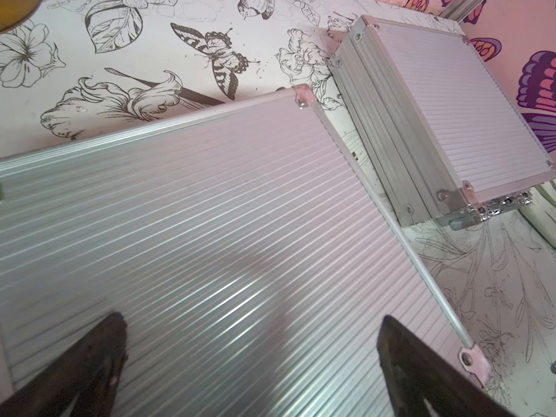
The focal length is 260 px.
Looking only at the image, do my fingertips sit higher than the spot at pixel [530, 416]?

Yes.

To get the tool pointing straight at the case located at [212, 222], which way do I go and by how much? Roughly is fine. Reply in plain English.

Relative to where the gripper currently aims, the case located at [212, 222] lies 20 millimeters left and 15 millimeters up.

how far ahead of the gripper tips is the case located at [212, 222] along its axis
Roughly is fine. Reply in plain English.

Measured along the approach axis, the fingertips are short of the case located at [212, 222] by 43 millimeters.

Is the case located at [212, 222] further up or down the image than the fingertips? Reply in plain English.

In the image, the case located at [212, 222] appears further up.

